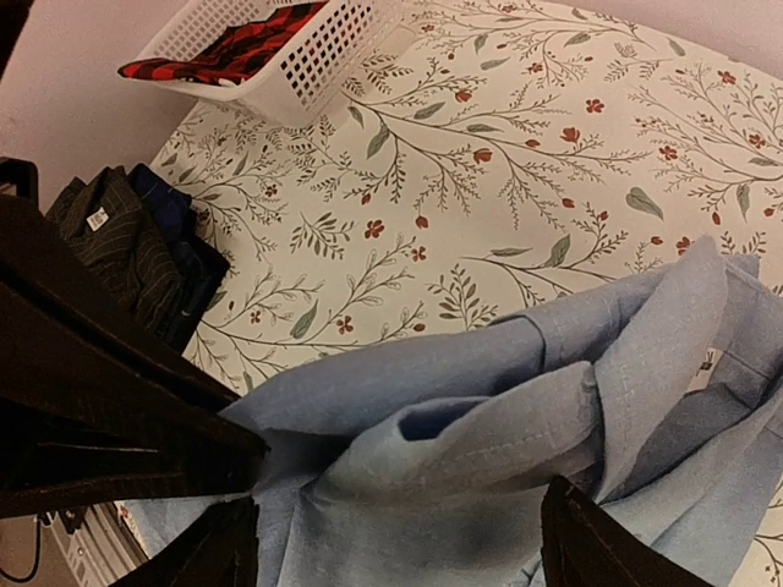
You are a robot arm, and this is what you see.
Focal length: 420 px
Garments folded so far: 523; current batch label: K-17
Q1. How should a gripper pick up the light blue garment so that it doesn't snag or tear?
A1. Pinch a fold gently, lift slowly

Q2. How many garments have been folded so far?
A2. So far, 523 garments have been folded.

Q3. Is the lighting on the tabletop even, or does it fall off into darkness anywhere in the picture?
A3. Uneven, darker toward the left

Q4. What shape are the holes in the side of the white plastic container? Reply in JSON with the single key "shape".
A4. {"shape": "square"}

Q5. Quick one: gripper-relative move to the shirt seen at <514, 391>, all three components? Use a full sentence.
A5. Relative to the jaws and in their own frame, the shirt seen at <514, 391> is 2.3 centimeters right, 3.4 centimeters up and 0.3 centimeters forward.

